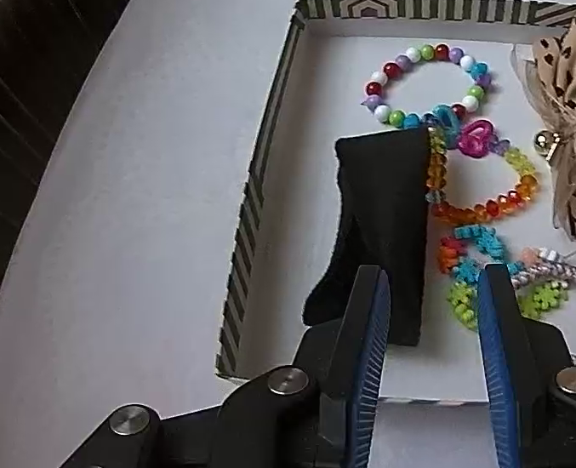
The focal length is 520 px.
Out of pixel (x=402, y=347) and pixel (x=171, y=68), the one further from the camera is pixel (x=171, y=68).
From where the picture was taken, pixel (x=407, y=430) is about 22.5 centimetres away.
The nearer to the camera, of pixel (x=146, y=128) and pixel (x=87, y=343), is pixel (x=87, y=343).
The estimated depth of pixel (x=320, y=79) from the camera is 31.2 centimetres.
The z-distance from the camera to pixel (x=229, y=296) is 23.3 centimetres.
